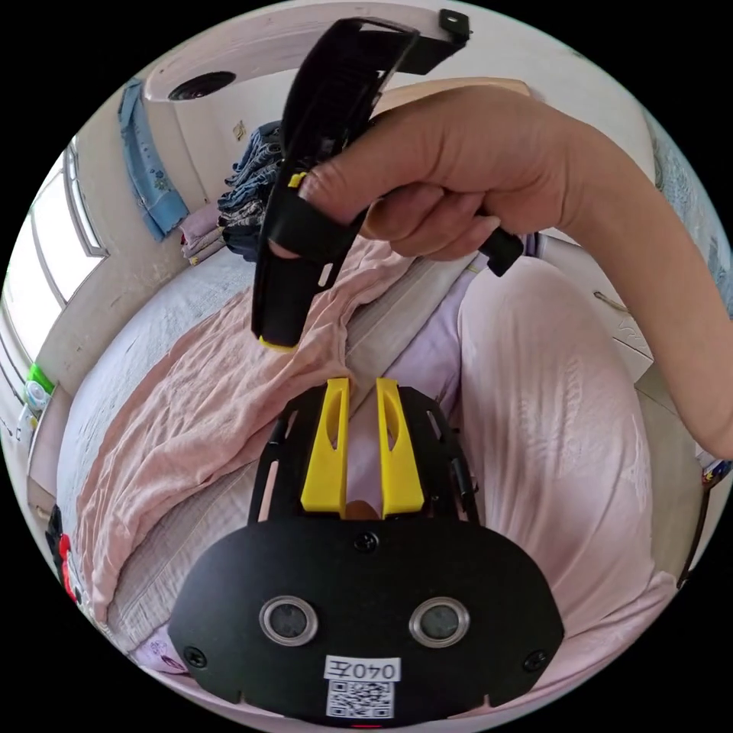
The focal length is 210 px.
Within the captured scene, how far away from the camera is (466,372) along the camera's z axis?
0.24 m

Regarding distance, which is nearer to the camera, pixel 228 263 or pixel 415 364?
pixel 415 364

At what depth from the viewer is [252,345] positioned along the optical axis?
26.7cm

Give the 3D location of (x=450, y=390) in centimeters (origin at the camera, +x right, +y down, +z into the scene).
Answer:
(9.4, 2.0, 24.7)

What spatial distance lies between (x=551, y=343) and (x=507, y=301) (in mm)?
61

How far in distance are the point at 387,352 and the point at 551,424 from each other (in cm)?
17.8

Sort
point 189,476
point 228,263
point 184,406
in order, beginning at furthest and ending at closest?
point 228,263, point 184,406, point 189,476

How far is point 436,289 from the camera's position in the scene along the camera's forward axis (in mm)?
305

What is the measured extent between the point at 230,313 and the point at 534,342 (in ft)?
1.50

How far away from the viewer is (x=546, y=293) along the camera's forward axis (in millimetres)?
151

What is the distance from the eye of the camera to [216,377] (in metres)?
0.24

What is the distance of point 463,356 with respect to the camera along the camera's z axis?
244mm

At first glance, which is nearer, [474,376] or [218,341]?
[474,376]

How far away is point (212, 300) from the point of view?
53.4cm

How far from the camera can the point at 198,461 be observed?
0.557 feet

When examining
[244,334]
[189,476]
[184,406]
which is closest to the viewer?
[189,476]

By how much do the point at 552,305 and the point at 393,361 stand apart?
170 mm

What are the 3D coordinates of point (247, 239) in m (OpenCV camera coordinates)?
(-0.446, -0.483, 0.617)

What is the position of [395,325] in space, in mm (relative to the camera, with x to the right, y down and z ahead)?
(30, -60, 268)

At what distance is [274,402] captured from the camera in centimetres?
20.5

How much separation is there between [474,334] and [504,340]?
0.05m

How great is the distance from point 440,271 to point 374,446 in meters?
0.30
